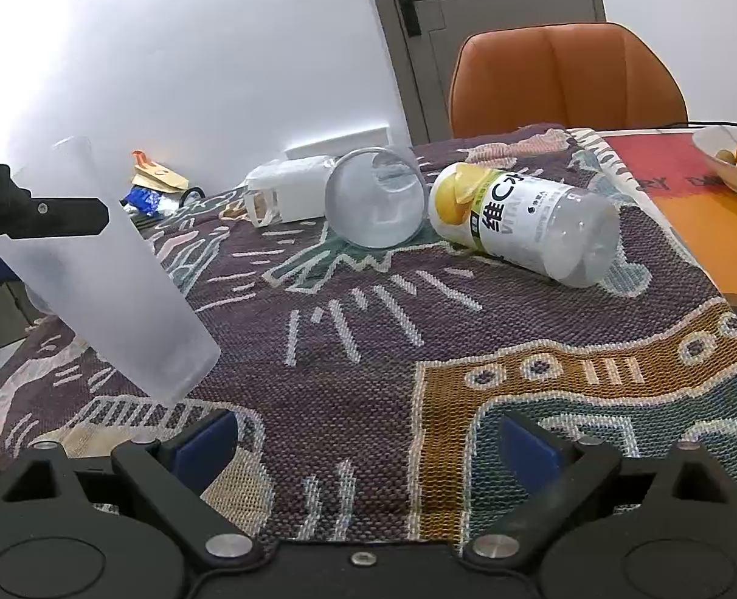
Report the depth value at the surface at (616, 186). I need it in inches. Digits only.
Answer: 13.9
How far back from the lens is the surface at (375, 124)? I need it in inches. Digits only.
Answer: 67.7
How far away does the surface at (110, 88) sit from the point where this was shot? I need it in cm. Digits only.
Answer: 172.1
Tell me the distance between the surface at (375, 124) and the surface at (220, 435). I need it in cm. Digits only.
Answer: 176.2
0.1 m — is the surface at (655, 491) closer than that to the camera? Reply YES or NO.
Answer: YES
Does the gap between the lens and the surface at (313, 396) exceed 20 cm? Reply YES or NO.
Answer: YES
